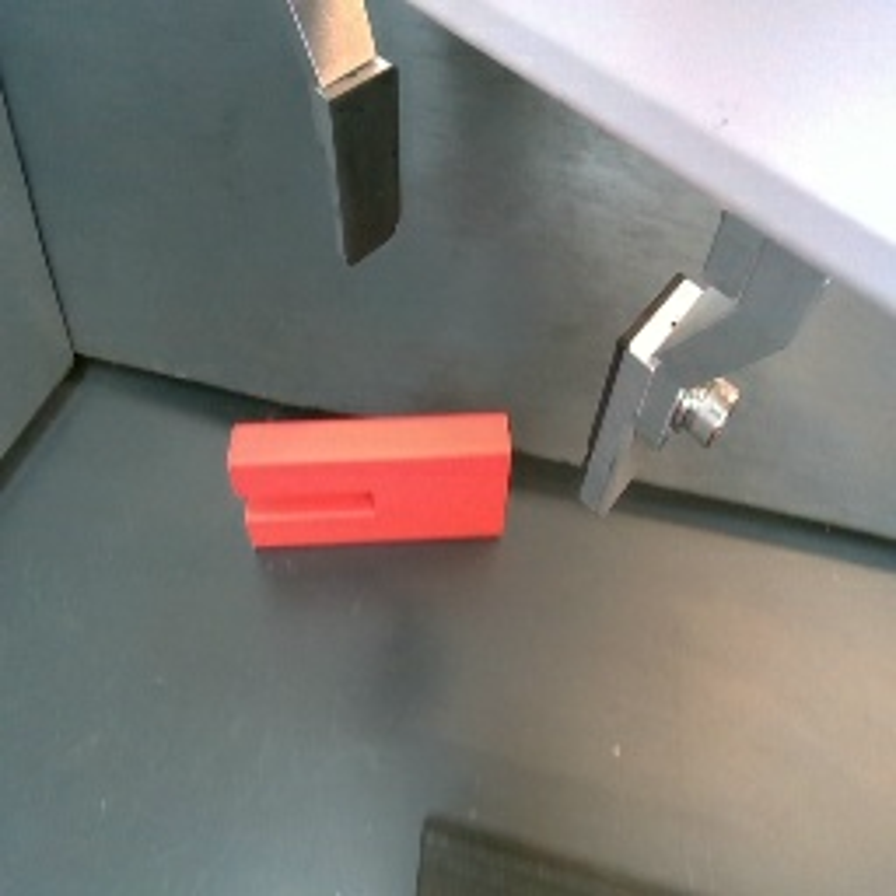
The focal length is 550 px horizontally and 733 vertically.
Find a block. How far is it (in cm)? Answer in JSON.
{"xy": [372, 484], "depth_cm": 20.0}
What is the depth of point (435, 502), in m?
0.207
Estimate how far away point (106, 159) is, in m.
0.255
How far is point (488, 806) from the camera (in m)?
0.173
